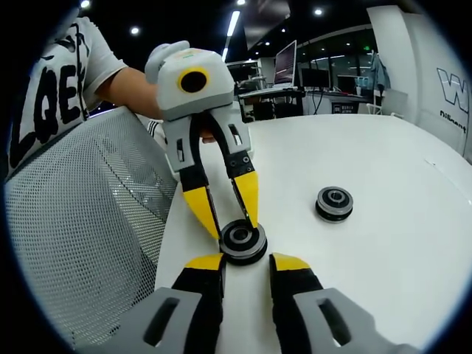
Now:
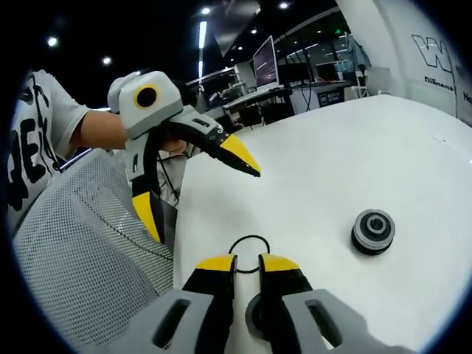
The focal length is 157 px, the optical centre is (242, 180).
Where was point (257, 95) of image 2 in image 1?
[271, 91]
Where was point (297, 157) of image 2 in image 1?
[292, 147]
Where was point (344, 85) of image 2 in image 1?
[359, 101]
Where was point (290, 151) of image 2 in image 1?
[288, 142]
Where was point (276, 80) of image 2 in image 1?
[291, 81]
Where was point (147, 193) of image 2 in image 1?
moved
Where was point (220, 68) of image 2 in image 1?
[244, 58]
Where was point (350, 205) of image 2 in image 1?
[324, 186]
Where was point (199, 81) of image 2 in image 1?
hidden
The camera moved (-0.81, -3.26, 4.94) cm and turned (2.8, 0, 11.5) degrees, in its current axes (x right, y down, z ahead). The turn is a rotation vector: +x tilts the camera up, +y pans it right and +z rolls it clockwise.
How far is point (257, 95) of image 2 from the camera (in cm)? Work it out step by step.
Same point in image 1: (271, 91)
Lens distortion: too large to triangulate
Depth ≈ 55.2 cm
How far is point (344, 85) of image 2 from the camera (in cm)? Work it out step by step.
Same point in image 1: (359, 101)
Lens distortion: too large to triangulate
Depth ≈ 141.9 cm
